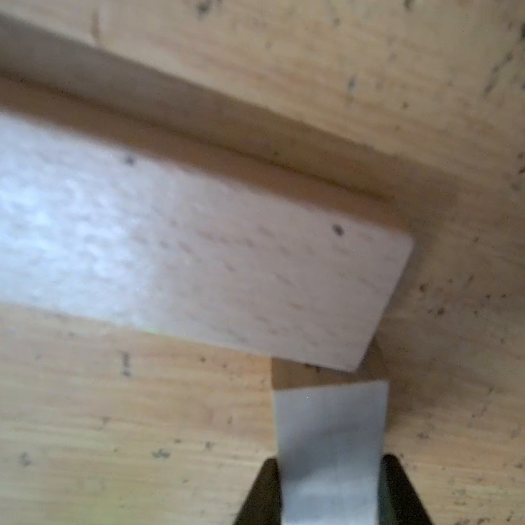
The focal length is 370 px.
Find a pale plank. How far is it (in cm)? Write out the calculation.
Location: (329, 425)
Edge pixels: (280, 469), (379, 461)
Apparent span = √((379 - 280)² + (469 - 461)²) = 99 px
Physical span ≈ 2.2 cm
Depth = focal length · physical span / apparent span = 370 · 2.2 / 99 = 8.2 cm
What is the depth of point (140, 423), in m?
0.088
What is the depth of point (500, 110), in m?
0.065
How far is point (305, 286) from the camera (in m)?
0.065
